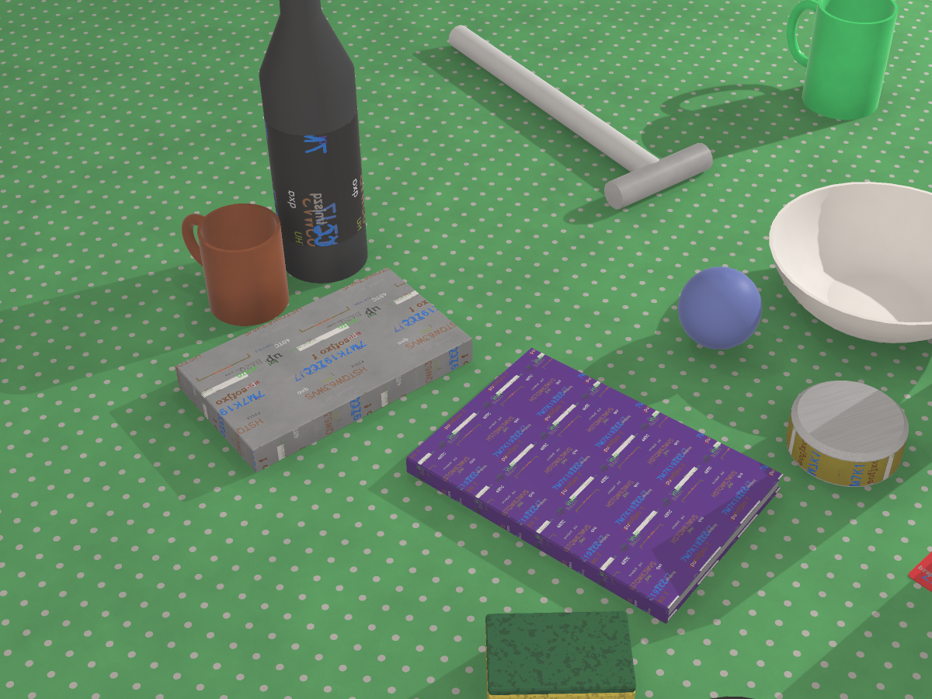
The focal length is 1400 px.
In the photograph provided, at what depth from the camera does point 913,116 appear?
4.592ft

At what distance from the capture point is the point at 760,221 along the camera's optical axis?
4.167 feet

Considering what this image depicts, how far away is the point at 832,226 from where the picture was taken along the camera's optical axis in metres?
1.216

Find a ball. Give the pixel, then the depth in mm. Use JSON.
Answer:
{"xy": [720, 307], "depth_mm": 1094}

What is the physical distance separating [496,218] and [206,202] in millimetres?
272

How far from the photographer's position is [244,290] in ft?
3.751

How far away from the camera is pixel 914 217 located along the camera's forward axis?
3.966 ft

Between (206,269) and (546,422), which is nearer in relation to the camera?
(546,422)

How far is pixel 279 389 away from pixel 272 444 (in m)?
0.055

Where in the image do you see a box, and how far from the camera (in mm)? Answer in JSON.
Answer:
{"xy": [322, 366], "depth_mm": 1092}

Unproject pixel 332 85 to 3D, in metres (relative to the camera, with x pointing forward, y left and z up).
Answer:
(1.092, 0.104, 0.206)

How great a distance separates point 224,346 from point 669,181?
1.477 ft

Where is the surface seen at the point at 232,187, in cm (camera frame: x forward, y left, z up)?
(132.0, 22.0, 15.3)

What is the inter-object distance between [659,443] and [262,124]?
58.3 cm

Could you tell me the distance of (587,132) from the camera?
4.438 feet

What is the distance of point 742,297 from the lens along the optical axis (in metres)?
1.096

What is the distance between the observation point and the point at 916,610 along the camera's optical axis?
0.939 meters

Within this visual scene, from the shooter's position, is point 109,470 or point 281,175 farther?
point 281,175

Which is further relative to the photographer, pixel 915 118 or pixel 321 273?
pixel 915 118
